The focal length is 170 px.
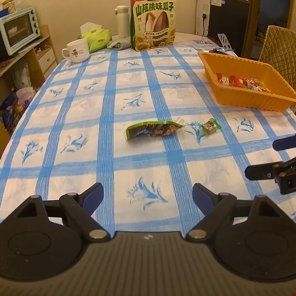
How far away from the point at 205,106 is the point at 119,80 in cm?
24.7

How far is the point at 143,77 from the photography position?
45.9 centimetres

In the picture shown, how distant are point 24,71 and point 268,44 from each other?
5.427ft

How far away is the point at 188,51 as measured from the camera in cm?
59.7

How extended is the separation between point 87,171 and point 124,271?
0.249 metres

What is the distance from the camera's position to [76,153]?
0.296 metres

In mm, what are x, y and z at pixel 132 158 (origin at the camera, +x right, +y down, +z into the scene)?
(-25, 18, 286)

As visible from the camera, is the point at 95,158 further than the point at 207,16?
No

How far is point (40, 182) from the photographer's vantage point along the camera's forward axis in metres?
0.258

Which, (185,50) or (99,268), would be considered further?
(185,50)

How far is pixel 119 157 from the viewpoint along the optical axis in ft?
0.944

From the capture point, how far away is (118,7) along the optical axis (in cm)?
61.0

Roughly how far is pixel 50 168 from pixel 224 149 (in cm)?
32.3

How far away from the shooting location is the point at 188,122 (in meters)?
0.337

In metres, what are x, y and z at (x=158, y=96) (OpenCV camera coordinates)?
(0.026, -0.125, 0.397)

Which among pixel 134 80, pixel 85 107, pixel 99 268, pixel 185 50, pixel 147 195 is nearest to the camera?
pixel 99 268

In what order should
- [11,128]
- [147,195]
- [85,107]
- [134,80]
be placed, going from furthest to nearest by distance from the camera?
[11,128] → [134,80] → [85,107] → [147,195]

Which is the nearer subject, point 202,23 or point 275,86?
point 275,86

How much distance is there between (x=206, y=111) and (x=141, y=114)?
0.146m

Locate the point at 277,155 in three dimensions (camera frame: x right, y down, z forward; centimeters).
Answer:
(26.4, 1.7, 27.5)

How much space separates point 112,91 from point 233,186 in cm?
36.0

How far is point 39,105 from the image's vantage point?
410 mm

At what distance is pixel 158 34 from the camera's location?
0.581 m
